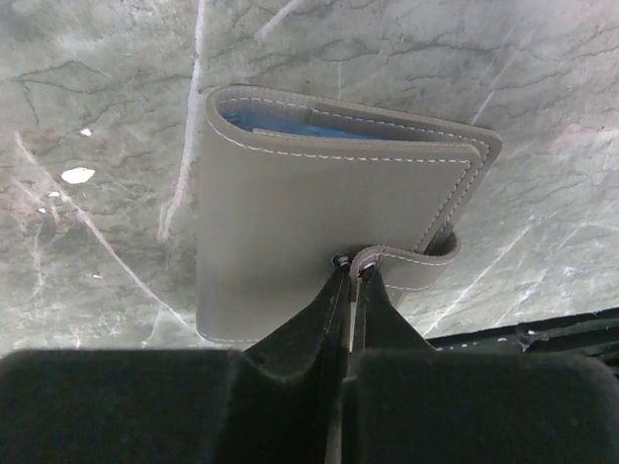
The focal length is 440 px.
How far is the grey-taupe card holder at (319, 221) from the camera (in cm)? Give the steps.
Actual size ≈ 8.8 cm
Opposite edges: (194, 208), (458, 239)
Size in pixels = √((458 − 194)² + (239 − 208)²) = 266 px
Depth = focal length × actual size / size in pixels = 440 × 8.8 / 266 = 14.6 cm
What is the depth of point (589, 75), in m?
0.122
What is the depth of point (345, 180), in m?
0.122
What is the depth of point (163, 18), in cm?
9.1
